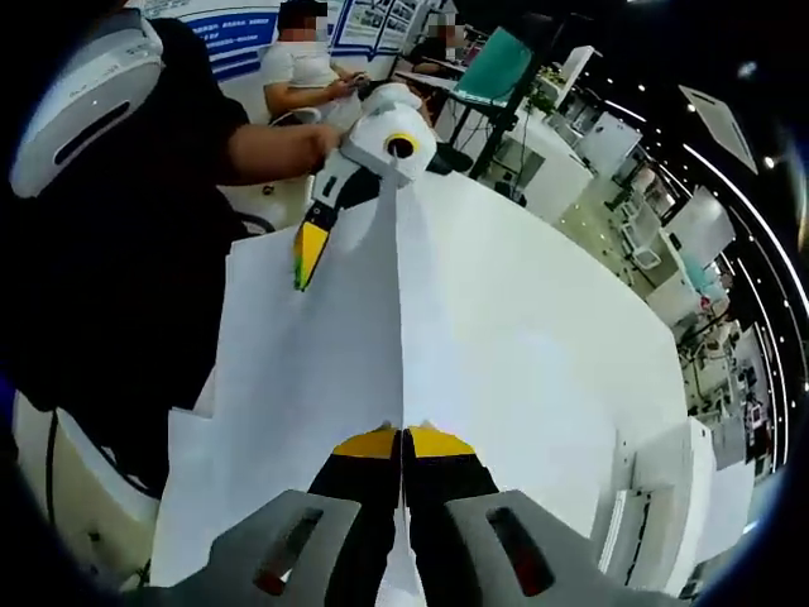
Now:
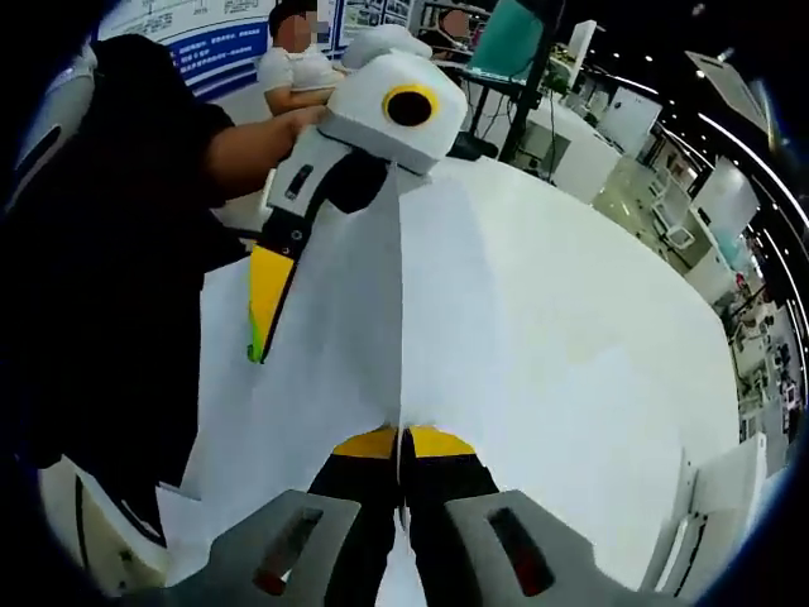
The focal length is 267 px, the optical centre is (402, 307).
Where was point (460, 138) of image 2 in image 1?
[436, 157]
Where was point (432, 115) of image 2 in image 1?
[413, 154]
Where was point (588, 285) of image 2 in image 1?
[527, 282]
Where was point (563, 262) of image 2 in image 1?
[507, 263]
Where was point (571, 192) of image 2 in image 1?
[538, 213]
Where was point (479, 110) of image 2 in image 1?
[461, 123]
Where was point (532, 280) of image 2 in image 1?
[479, 273]
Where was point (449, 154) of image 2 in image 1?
[425, 169]
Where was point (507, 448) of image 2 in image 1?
[451, 387]
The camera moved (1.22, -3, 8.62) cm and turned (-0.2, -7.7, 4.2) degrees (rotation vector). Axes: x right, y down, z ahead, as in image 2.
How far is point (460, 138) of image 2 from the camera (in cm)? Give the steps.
Match in image 1: (436, 157)
Lens distortion: too large to triangulate
Depth ≈ 40.0 cm
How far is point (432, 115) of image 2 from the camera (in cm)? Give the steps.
Match in image 1: (413, 154)
Lens distortion: too large to triangulate
Depth ≈ 11.4 cm
